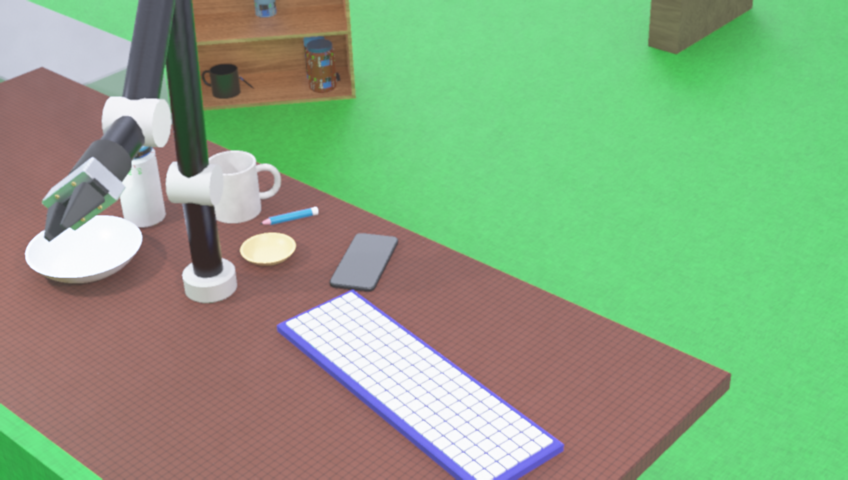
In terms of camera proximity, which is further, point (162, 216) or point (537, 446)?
point (162, 216)

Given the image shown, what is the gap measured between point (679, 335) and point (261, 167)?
1229 millimetres

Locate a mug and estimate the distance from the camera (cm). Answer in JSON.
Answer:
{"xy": [241, 186], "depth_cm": 193.7}

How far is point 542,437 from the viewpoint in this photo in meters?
1.49

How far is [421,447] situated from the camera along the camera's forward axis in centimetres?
149.6

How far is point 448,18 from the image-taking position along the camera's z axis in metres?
4.42

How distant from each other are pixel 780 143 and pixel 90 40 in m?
1.93

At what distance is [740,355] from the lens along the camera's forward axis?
272.9cm

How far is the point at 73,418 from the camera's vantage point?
1.57m

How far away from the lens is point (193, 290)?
1771 mm

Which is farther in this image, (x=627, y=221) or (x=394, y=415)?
(x=627, y=221)

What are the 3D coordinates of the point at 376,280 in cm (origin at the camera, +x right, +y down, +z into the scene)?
(-6.9, 5.9, 180.2)

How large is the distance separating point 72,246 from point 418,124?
192.7cm

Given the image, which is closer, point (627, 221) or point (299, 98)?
point (627, 221)

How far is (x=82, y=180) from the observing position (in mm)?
1335

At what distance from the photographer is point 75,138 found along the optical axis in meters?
2.23

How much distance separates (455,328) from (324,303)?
0.19 metres

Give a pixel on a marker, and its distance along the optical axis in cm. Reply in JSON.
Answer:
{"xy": [291, 216], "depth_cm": 196.0}

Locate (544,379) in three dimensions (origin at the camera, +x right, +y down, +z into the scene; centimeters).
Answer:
(15.7, 18.2, 160.9)
